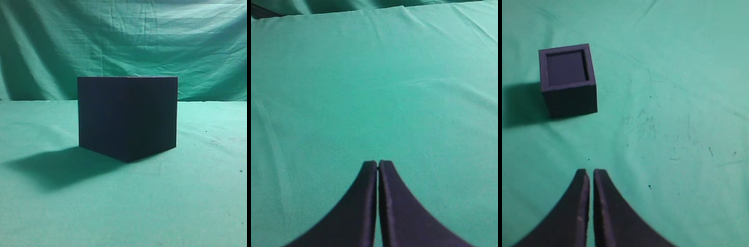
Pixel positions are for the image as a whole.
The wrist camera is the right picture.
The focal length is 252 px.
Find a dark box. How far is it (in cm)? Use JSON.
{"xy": [568, 79], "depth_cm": 37.6}
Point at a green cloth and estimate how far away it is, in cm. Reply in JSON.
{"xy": [672, 77], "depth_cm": 45.9}
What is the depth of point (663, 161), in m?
0.386
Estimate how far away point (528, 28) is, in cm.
54.1
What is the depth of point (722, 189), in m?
0.363
